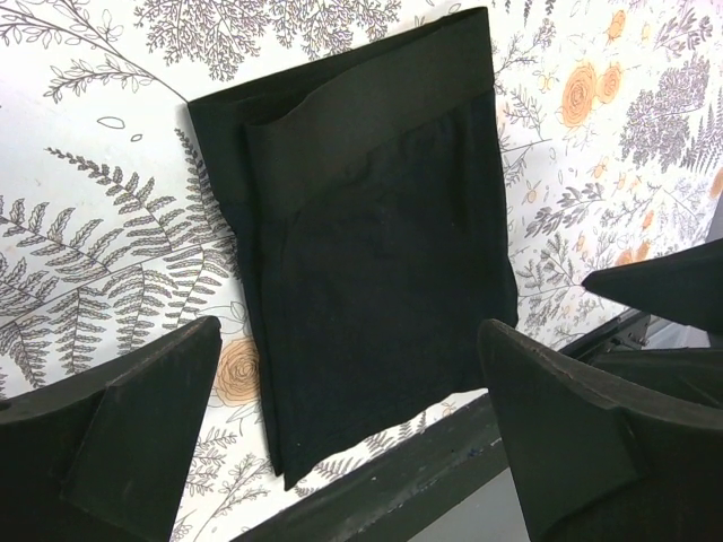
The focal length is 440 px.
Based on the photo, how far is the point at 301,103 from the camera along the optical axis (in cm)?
18.4

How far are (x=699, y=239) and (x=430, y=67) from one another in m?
0.544

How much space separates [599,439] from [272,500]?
0.790 feet

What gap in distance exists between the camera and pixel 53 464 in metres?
0.068

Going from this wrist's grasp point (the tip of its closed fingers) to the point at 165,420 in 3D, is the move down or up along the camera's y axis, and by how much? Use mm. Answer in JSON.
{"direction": "down", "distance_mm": 18}

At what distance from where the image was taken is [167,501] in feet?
0.361

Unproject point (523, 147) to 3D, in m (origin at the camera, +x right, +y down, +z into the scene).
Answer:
(0.115, -0.086, 0.295)

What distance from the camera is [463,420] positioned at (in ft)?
1.225

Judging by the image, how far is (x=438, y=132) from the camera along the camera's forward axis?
23.7cm

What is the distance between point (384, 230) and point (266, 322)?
8.1cm

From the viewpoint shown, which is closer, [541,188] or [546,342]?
[541,188]

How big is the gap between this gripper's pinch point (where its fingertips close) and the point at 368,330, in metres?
0.119

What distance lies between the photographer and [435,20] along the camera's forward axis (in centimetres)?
22.1

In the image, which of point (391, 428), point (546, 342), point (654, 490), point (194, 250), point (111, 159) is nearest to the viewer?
point (654, 490)

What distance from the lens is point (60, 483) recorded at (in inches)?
2.74

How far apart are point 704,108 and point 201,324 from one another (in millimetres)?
535

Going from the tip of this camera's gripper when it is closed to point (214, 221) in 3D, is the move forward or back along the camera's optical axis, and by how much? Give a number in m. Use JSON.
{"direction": "forward", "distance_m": 0.042}

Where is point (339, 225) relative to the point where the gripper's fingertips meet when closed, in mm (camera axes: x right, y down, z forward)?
(-5, -43, 76)

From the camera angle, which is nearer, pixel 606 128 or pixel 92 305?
pixel 92 305

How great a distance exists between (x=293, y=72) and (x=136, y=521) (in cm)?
16.8

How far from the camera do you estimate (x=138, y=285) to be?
0.182 metres

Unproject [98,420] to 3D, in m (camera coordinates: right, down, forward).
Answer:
(-0.046, 0.027, 0.080)

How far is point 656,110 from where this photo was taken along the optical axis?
38.6 cm

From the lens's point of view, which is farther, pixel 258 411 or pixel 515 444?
pixel 258 411

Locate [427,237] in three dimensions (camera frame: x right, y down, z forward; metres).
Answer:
(0.045, -0.022, 0.266)

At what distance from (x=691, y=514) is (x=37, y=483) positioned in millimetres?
93

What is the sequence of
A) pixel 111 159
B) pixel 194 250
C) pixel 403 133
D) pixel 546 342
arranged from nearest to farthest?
1. pixel 111 159
2. pixel 194 250
3. pixel 403 133
4. pixel 546 342
